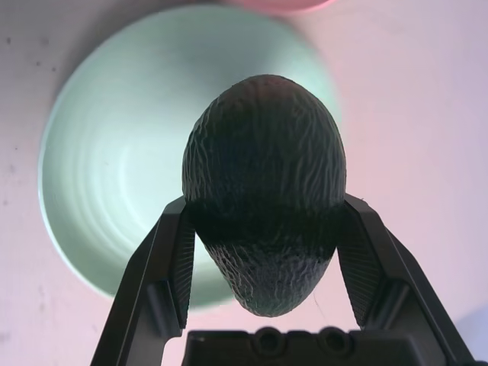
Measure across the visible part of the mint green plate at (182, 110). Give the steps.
Real size ≈ 17.3 cm
Edge pixels: (43, 219), (290, 28)
Apparent size = √((290 − 43)² + (219 − 28)²) = 312 px
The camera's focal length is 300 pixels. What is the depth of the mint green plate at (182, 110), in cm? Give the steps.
Distance = focal length × real size ÷ apparent size = 300 × 17.3 ÷ 312 = 16.6 cm
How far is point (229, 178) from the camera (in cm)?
9.2
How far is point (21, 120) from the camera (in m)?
0.143
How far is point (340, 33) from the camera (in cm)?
18.4
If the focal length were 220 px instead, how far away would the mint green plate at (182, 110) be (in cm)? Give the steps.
Distance = focal length × real size ÷ apparent size = 220 × 17.3 ÷ 312 = 12.2 cm
